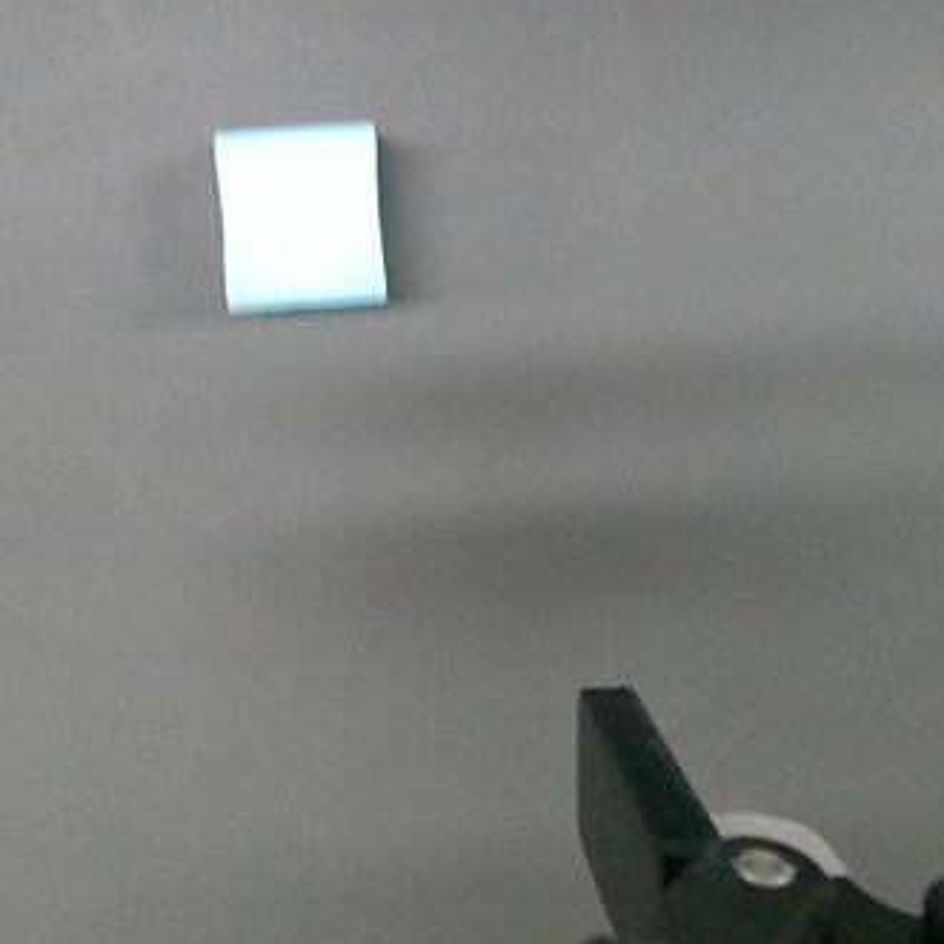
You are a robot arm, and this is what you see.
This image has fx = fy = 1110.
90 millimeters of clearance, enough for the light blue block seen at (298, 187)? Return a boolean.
true
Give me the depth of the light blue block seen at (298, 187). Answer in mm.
about 395 millimeters
